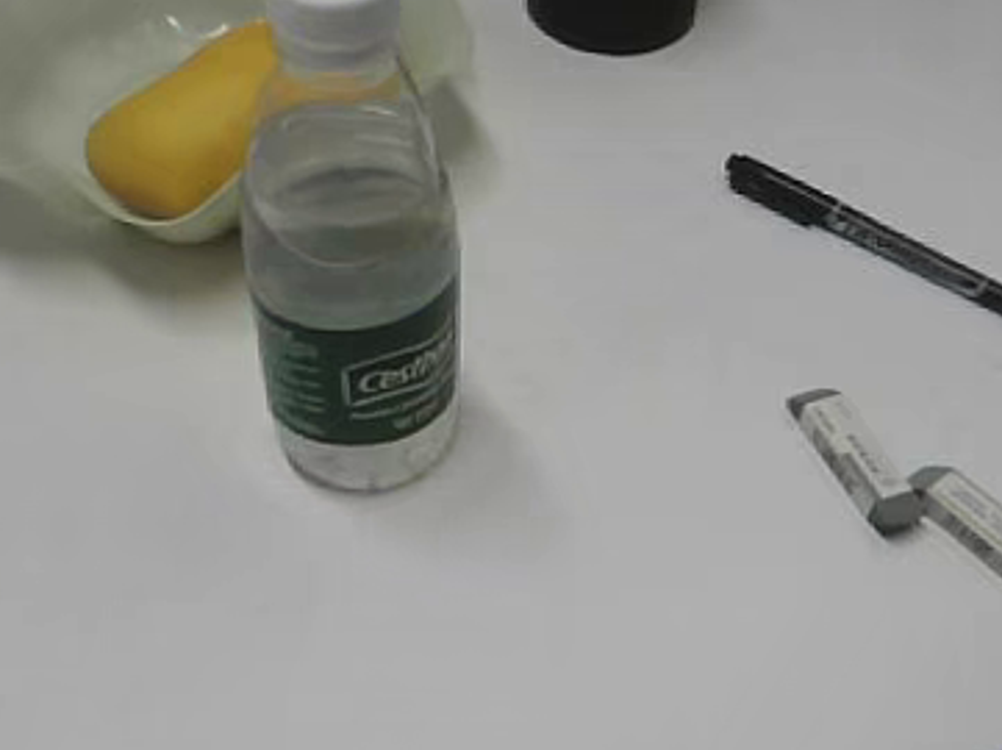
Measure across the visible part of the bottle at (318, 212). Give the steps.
Physical size ≈ 5.6 cm
Endpoints: (242, 212), (453, 212)
Size in the image = 453 - 242 = 211 px
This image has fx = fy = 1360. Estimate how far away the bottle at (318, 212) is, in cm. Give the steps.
Depth = focal length × physical size / size in the image = 1360 × 5.6 / 211 = 36.1 cm
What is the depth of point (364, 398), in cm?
40.0
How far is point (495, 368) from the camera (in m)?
0.476
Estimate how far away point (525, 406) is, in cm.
46.5
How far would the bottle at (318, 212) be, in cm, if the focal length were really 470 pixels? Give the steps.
Depth = focal length × physical size / size in the image = 470 × 5.6 / 211 = 12.5 cm
